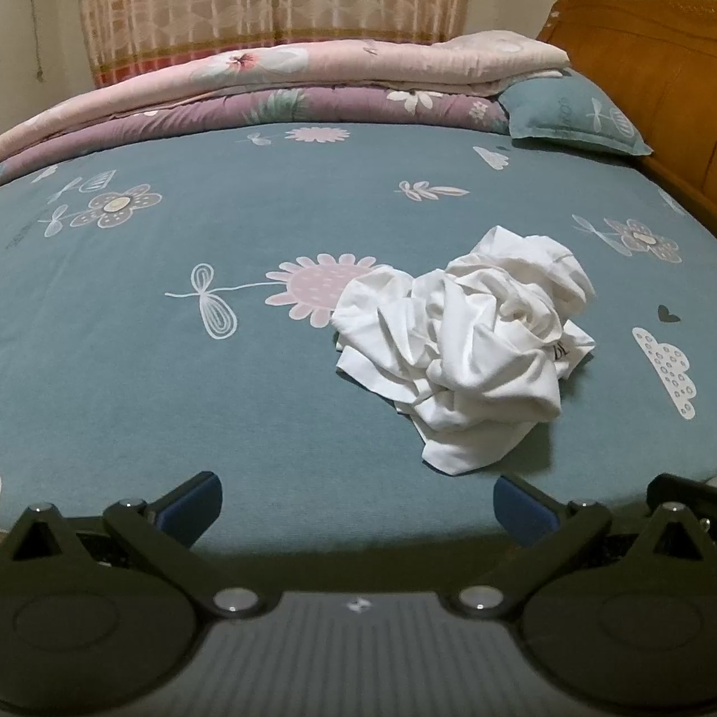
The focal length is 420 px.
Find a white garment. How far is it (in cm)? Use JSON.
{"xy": [467, 348], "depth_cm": 28.3}
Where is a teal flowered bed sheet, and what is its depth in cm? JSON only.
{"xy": [229, 404], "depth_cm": 34.2}
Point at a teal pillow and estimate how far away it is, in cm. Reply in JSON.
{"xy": [576, 114], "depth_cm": 86.7}
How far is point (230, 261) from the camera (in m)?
0.485
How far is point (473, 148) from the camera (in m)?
0.851
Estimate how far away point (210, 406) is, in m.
0.340
